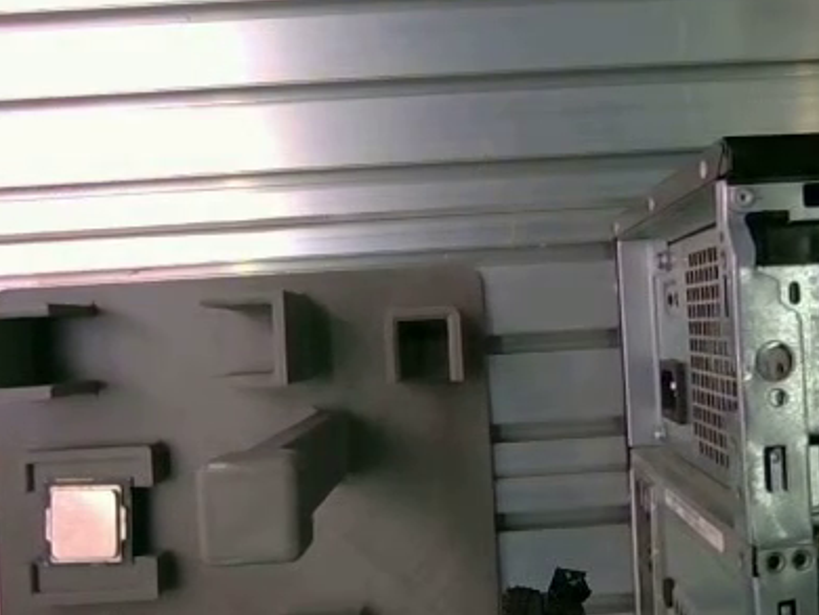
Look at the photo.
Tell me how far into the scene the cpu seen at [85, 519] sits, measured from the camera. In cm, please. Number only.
35.1

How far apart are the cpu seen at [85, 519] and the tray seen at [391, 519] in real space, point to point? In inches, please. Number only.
5.1

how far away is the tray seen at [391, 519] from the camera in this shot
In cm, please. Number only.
36.8

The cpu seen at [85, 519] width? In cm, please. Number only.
3.4

